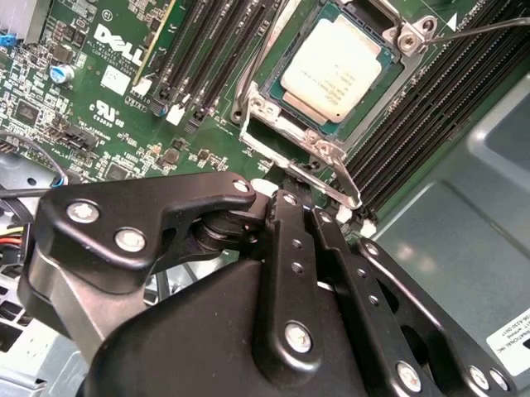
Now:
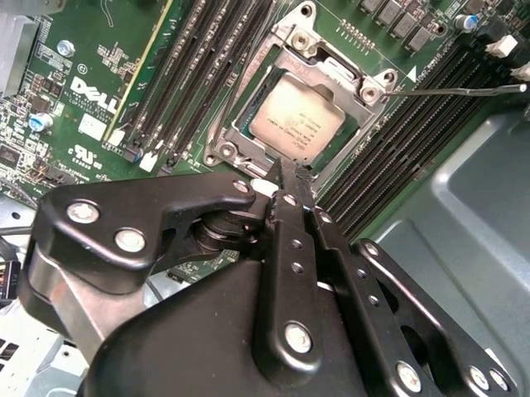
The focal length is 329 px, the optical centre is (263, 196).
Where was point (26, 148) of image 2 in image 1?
[46, 104]
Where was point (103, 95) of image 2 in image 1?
[128, 45]
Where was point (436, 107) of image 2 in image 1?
[475, 59]
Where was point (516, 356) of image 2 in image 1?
out of view
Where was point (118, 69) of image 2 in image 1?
[145, 15]
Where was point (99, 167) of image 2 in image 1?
[121, 125]
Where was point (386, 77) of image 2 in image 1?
[425, 25]
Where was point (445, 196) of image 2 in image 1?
[483, 153]
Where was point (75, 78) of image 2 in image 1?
[99, 25]
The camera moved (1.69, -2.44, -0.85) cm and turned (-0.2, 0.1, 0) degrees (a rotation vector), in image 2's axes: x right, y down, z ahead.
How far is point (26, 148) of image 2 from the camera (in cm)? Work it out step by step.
Same point in image 1: (46, 104)
Lens distortion: small
Without the rotation = (46, 104) rotated by (0.2, -0.1, 0) degrees = (45, 103)
Parallax in y = 103 − 148 = -45 px
Pixels from centre = 103 − 196 = -93 px
Depth = (focal length × move down − pixels from centre × move ahead) / parallax = (329 × (-2.44) − (-93) × (-0.85)) / (-45) = (-802.76 − 79.05) / (-45) = -881.81 / (-45) = 19.6 cm
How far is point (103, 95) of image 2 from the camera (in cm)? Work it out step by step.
Same point in image 1: (128, 45)
Lens distortion: small
Without the rotation = (128, 45) rotated by (0.2, -0.1, 0) degrees = (127, 43)
Parallax in y = 43 − 95 = -52 px
Pixels from centre = 43 − 196 = -153 px
Depth = (focal length × move down − pixels from centre × move ahead) / parallax = (329 × (-2.44) − (-153) × (-0.85)) / (-52) = (-802.76 − 130.05) / (-52) = -932.81 / (-52) = 17.9 cm
